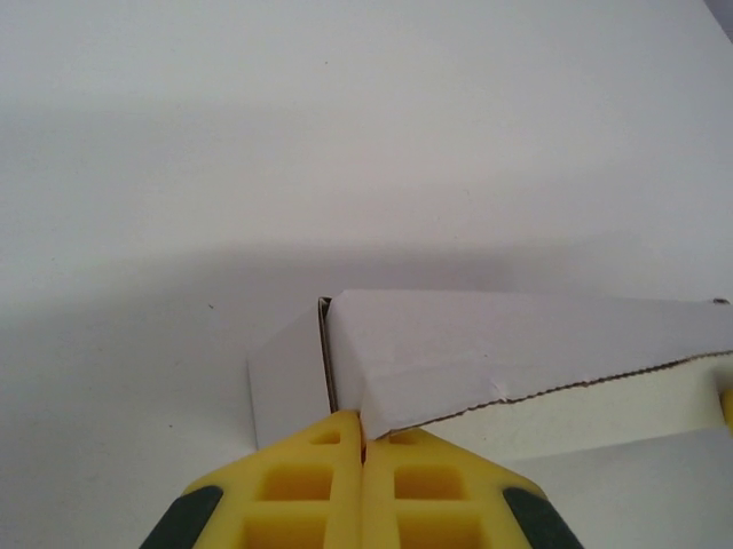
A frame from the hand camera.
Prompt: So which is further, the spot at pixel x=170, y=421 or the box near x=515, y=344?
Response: the spot at pixel x=170, y=421

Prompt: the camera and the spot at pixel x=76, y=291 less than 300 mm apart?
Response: yes

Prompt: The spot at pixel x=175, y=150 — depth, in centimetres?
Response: 19.5 cm

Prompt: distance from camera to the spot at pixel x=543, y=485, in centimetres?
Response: 21.3 cm

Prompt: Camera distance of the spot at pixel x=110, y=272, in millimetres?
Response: 169 mm

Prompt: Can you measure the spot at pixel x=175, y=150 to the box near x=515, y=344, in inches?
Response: 6.4 in

